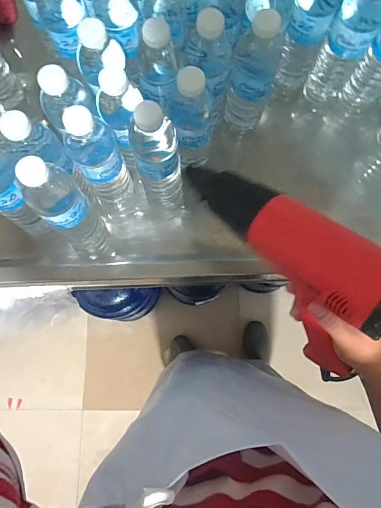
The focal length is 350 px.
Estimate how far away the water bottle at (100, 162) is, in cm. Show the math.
Edges: (72, 105), (129, 218)
Physical span ≈ 17.3 cm
Span in the image = √((129 − 72)² + (218 − 105)²) = 127 px
Depth = focal length × physical span ÷ span in the image = 350 × 17.3 ÷ 127 = 47.7 cm
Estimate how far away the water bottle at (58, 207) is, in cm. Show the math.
Edges: (18, 160), (114, 255)
Physical span ≈ 18.0 cm
Span in the image = √((114 − 18)² + (255 − 160)²) = 135 px
Depth = focal length × physical span ÷ span in the image = 350 × 18.0 ÷ 135 = 46.7 cm
